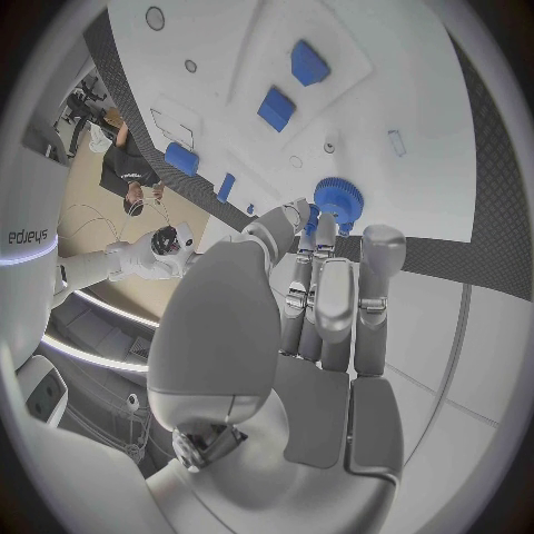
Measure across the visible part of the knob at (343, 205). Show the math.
True size: about 5.7 cm
Edge pixels: (323, 179), (355, 221)
Apparent size = sqrt((355 - 323)^2 + (221 - 179)^2) = 53 px
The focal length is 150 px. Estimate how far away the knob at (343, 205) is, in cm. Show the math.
Distance = focal length * true size / apparent size = 150 * 5.7 / 53 = 16.1 cm
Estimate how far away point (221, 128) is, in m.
0.148
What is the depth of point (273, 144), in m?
0.139
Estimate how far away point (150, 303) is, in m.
2.165
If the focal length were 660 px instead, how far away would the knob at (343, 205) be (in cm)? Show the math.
Distance = focal length * true size / apparent size = 660 * 5.7 / 53 = 71.0 cm
